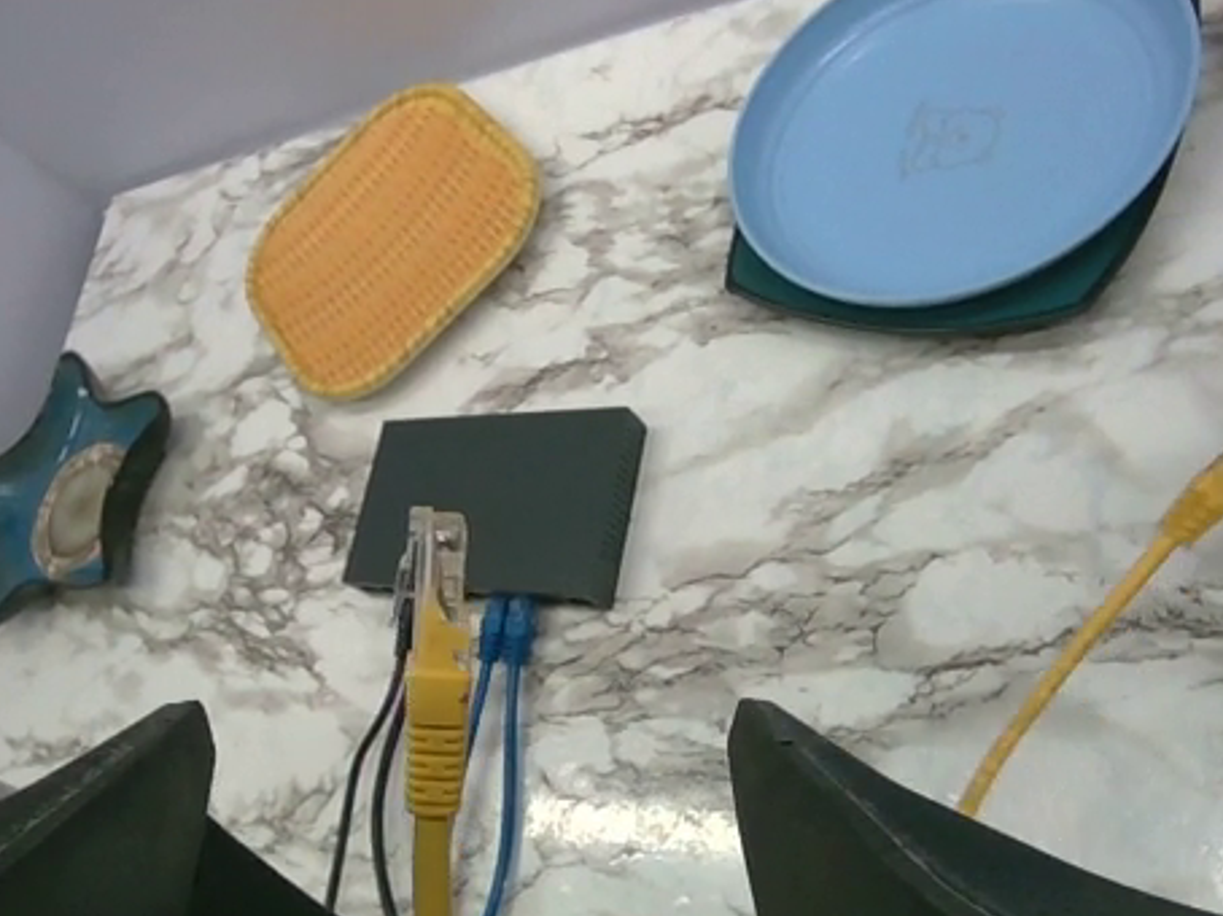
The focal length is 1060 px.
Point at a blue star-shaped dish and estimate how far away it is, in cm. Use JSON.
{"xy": [55, 505], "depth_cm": 78.7}
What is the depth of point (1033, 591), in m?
0.42
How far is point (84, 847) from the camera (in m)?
0.10
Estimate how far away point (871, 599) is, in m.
0.46
